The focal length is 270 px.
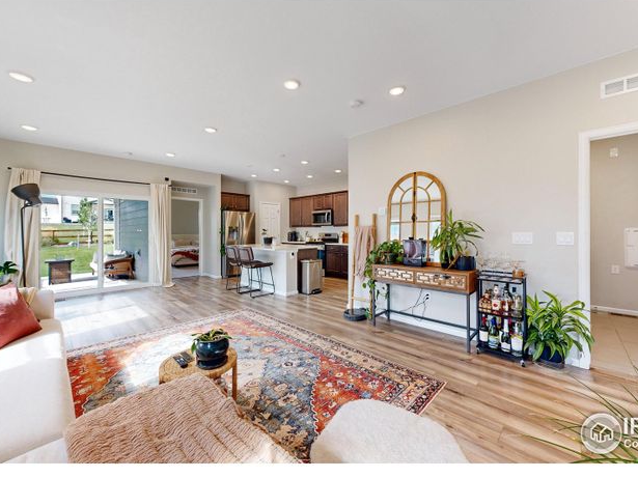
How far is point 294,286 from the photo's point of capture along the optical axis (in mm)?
5194

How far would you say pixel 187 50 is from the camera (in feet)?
6.52

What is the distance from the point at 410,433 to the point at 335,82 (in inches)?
103

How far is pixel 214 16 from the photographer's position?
1634 mm

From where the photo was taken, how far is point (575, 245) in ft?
7.44

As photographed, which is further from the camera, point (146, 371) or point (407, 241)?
point (407, 241)

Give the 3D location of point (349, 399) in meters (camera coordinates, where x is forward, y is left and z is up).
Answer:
(1.89, -0.21, -1.10)

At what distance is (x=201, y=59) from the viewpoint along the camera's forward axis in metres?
2.12

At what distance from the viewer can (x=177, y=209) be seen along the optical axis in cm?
729

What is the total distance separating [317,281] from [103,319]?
3295 millimetres

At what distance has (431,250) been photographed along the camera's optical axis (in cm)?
310

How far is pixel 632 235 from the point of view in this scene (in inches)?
137

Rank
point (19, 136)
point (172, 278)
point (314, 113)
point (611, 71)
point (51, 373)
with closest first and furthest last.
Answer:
point (51, 373)
point (611, 71)
point (314, 113)
point (19, 136)
point (172, 278)

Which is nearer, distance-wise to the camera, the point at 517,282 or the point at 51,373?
the point at 51,373

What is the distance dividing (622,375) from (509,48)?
2694mm

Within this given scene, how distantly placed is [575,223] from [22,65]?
15.9ft

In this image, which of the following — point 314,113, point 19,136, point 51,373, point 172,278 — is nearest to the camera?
point 51,373

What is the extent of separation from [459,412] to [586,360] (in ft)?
4.66

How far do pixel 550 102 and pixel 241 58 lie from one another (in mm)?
2722

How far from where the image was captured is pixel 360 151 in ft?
12.5

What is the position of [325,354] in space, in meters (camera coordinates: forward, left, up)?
(2.58, -0.07, -1.08)

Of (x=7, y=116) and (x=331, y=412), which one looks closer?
(x=331, y=412)

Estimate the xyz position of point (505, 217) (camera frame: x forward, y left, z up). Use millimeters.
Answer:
(2638, -1879, 229)
